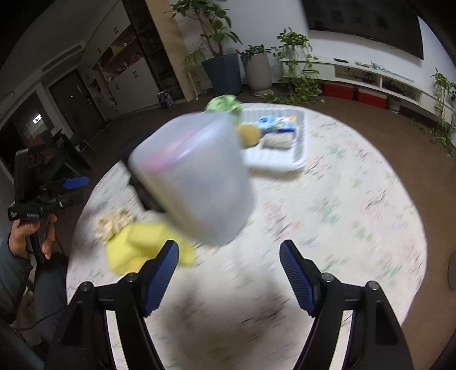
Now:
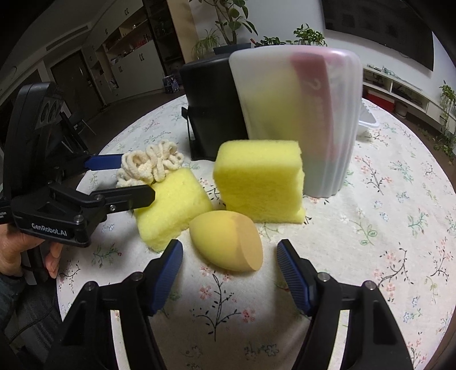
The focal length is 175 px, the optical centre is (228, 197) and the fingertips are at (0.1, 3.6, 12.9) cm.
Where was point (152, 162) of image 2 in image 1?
[111, 222]
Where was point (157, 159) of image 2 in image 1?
[113, 220]
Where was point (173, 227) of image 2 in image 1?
[124, 263]
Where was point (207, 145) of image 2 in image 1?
[150, 201]
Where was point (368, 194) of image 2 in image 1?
[261, 244]
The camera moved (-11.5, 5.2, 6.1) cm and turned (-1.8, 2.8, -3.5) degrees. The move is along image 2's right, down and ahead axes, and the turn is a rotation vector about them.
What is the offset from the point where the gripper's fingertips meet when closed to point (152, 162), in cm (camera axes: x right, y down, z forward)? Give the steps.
Match in image 1: (111, 222)
Lens distortion: too large to triangulate
Depth by eye ≈ 14.6 cm
Right of the camera ≈ -6.9 cm
Down from the camera ≈ -3.2 cm
From the fingertips = (right, down, depth) - fingertips = (-6.9, -3.2, 14.6) - (0.1, 3.6, 12.9) = (-7.0, -6.8, 1.7) cm
Is that point where the fingertips would close? no
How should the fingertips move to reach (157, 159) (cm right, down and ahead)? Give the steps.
Match in image 1: (113, 220)
Lens distortion: too large to triangulate
Depth by eye ≈ 14.9 cm
Right of the camera ≈ -6.6 cm
Down from the camera ≈ -3.6 cm
From the fingertips = (right, down, depth) - fingertips = (-6.6, -3.6, 14.9) - (0.1, 3.6, 12.9) = (-6.7, -7.2, 2.0) cm
Is that point where the fingertips would close? no
